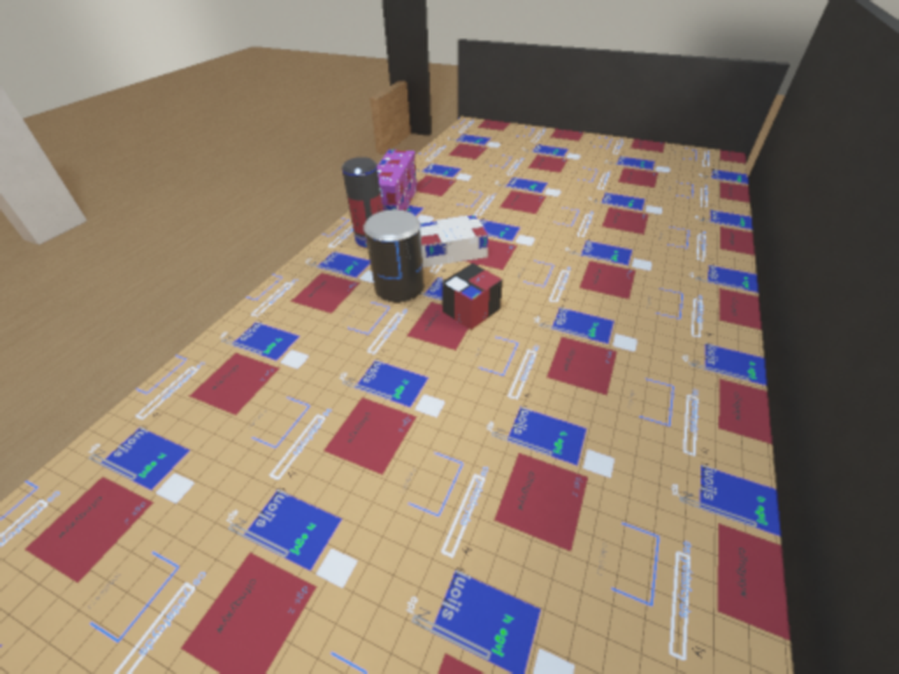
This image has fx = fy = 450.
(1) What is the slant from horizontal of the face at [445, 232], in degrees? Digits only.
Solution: 2
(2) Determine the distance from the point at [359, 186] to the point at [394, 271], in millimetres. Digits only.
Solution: 163
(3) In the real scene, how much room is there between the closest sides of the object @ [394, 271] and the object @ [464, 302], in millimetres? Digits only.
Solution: 46
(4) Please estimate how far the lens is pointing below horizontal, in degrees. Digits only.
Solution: 44
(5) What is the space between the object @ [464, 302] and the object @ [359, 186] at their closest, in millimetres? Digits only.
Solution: 192
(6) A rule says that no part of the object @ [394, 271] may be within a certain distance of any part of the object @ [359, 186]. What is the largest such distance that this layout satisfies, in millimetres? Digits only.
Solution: 81
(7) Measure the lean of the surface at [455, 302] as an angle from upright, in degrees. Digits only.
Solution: 1
